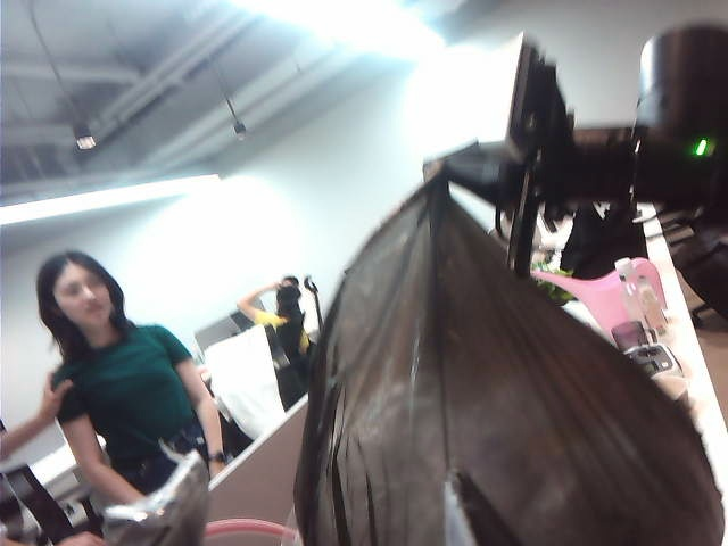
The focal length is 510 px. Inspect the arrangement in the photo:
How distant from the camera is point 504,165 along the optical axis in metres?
0.37

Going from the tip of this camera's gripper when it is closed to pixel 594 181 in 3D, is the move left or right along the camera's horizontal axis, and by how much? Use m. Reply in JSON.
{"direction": "right", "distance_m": 0.162}

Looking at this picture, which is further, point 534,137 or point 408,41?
point 408,41

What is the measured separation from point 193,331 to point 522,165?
5.23m

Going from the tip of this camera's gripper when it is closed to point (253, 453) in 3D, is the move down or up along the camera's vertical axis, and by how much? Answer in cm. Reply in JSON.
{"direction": "down", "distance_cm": 27.3}

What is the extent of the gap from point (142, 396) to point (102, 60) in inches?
140.28

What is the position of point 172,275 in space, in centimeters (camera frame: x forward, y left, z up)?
(527.5, 205.1, -1.3)

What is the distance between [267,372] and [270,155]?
373.5 cm

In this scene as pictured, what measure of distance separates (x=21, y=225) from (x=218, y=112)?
2.16m

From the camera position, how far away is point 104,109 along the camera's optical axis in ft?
15.24

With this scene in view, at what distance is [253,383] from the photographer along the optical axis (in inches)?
78.61

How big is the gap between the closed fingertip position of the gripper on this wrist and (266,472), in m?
0.89

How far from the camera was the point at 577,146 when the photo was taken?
0.36 m

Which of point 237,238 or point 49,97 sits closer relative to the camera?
point 49,97

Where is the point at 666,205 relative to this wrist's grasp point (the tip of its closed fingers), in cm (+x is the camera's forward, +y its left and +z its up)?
(25.8, -20.8, 8.5)

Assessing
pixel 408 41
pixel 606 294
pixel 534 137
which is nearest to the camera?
pixel 534 137

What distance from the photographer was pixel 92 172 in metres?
5.22

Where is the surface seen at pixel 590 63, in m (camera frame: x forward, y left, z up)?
(3.877, -1.623, 1.580)

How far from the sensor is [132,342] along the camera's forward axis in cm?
165.4

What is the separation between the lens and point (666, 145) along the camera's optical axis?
1.134 feet

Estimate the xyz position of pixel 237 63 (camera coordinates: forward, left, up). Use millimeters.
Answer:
(4414, 1161, 1801)

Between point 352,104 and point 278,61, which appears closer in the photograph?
point 278,61

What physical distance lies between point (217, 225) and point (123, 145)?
1193 mm

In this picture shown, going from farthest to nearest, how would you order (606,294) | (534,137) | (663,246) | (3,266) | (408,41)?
(3,266) → (408,41) → (663,246) → (606,294) → (534,137)

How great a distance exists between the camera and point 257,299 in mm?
4230

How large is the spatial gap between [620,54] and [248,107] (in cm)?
299.3

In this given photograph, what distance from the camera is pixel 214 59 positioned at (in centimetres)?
452.3
